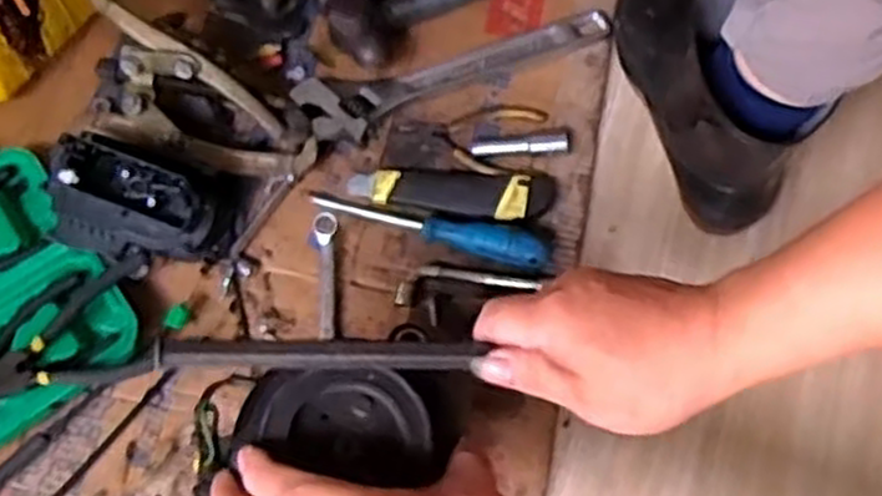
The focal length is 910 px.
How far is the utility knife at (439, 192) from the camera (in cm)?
73.7
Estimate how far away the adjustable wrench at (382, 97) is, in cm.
78.4
